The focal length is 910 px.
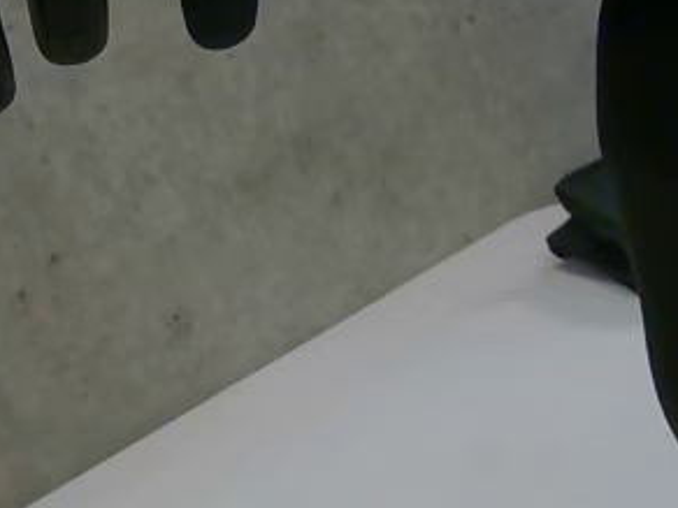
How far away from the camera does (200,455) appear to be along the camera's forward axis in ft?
2.170

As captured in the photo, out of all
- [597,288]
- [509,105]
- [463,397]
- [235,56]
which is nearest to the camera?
[463,397]

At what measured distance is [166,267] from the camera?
77.6cm

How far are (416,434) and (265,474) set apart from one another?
0.339 feet

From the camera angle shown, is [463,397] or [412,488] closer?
[412,488]

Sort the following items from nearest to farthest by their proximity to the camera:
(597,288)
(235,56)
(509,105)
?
(597,288), (235,56), (509,105)

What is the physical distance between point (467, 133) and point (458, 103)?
0.106 ft

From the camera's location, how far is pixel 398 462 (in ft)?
1.743

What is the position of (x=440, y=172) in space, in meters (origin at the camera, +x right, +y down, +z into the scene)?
(0.100, -0.080, 0.958)

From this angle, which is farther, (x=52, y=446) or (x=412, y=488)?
(x=52, y=446)

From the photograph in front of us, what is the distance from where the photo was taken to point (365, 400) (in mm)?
647

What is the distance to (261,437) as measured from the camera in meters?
0.648

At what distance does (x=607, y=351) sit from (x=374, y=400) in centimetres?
15.8

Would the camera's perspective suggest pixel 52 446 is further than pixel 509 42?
No

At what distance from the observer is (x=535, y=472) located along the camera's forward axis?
18.43 inches

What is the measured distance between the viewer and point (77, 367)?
72.6 centimetres

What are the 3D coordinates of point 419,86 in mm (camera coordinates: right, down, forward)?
(77, -163, 946)

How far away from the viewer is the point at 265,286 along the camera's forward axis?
0.833 metres

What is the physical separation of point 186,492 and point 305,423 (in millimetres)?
101

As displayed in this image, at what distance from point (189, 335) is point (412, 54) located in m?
0.366

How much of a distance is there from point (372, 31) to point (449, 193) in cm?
18.0

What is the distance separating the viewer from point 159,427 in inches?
30.13

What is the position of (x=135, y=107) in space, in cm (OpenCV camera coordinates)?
(-17.0, -12.1, 76.6)
